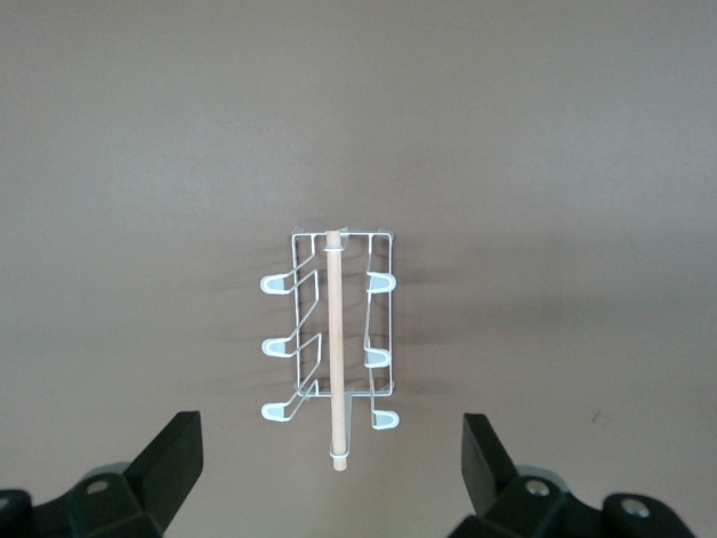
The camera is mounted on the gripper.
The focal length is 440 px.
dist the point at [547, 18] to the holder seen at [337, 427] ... 55.2 centimeters.
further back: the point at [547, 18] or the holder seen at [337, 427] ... The point at [547, 18].
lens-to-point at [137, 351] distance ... 62.5 centimeters.
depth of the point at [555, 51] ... 55.9 centimeters.
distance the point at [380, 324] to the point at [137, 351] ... 34.7 centimeters.
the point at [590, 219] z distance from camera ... 58.9 centimeters.
